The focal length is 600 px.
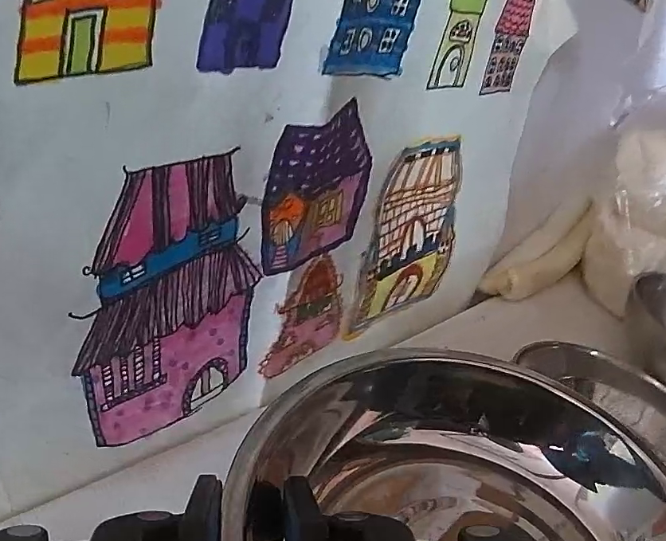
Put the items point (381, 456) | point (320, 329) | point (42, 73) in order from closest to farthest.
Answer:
point (42, 73) < point (381, 456) < point (320, 329)

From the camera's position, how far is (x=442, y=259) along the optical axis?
1.101ft

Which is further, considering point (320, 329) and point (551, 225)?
point (551, 225)

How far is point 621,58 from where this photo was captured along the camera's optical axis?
447 millimetres

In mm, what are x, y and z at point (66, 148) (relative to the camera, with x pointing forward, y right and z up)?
(147, -70, 35)

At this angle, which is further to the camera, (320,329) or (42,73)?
(320,329)

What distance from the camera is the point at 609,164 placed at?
1.361 ft

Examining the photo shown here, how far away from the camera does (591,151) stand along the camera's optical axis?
445 mm

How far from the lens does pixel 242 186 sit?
0.672ft

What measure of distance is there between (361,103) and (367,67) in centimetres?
1.5

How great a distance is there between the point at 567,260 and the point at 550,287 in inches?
1.07

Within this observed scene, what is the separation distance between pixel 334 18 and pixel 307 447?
0.471 ft

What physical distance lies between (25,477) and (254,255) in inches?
4.65

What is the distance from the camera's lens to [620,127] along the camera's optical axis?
434 mm

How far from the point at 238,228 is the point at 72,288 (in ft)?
0.217

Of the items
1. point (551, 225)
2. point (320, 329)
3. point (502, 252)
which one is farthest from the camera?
point (551, 225)

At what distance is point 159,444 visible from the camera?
22.8 cm

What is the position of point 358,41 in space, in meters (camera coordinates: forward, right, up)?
(0.212, 0.011, 0.086)

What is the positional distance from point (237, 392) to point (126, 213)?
4.29 inches

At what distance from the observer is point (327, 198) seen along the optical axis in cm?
24.1

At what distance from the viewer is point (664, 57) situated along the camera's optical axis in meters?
0.546

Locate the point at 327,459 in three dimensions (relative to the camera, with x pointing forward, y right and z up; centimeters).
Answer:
(17.3, -0.1, -5.6)

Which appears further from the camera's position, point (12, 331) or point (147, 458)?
point (147, 458)
